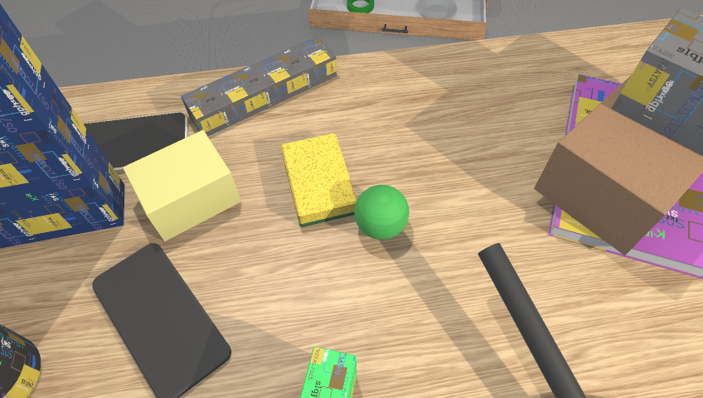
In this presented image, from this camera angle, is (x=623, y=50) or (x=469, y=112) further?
(x=623, y=50)

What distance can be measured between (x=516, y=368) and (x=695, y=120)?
0.273m

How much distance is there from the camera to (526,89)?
65.9 cm

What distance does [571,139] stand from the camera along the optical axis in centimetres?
48.7

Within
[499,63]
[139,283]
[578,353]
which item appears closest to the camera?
[578,353]

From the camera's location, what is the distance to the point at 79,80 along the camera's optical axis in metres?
1.930

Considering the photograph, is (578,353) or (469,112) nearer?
(578,353)

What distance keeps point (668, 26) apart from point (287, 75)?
39.9cm

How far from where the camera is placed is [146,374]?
1.526 feet

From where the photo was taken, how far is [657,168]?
1.534 feet

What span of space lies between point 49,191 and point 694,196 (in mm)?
652

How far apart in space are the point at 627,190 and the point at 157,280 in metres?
0.452

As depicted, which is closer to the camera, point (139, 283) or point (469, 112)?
point (139, 283)

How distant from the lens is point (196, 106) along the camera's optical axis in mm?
601

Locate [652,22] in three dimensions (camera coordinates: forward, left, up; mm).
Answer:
(724, -425, 248)

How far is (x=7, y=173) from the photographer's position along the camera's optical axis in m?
0.454

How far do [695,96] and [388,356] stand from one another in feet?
1.160

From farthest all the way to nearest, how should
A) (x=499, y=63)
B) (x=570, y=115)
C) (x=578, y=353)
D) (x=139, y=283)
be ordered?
(x=499, y=63), (x=570, y=115), (x=139, y=283), (x=578, y=353)

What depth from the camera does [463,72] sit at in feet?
2.219

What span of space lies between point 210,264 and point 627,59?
594mm

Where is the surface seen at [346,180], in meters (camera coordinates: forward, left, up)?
(0.555, 0.005, 0.020)

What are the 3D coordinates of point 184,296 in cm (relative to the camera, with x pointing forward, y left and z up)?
(50.5, 16.4, -9.6)

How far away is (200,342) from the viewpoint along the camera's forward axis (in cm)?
48.0
